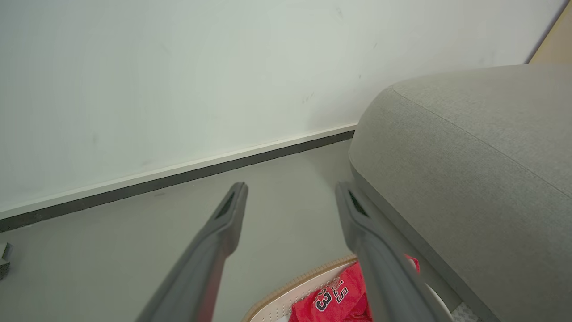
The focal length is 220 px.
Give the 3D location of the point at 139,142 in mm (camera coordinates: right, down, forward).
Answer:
(-366, -71, 531)

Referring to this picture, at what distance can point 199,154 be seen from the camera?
63.1cm

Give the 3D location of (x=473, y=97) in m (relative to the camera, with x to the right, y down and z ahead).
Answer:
(0.359, -0.143, 0.403)

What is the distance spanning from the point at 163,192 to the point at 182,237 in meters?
0.17

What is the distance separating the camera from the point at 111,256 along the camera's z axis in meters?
0.49

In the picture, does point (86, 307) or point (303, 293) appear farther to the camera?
point (86, 307)

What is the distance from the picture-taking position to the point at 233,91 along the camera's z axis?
0.56 m

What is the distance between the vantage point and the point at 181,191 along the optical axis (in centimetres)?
64.2

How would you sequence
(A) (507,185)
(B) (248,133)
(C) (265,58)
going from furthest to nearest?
1. (B) (248,133)
2. (C) (265,58)
3. (A) (507,185)

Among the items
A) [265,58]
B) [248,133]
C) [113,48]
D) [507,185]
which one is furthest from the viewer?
[248,133]

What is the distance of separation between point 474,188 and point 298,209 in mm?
398

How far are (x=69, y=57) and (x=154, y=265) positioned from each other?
450 millimetres

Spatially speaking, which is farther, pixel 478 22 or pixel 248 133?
pixel 478 22

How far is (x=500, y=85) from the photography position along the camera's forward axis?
427 millimetres

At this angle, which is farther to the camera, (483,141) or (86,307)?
(86,307)

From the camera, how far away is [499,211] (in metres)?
0.32

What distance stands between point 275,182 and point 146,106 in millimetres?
396

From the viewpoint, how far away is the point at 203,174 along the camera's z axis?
67.7 cm

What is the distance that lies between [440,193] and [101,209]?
2.669ft

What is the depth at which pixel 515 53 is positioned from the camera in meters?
1.03

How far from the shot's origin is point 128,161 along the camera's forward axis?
21.56 inches

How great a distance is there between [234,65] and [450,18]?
0.76 metres

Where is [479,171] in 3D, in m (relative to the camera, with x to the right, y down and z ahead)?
(0.311, 0.000, 0.340)
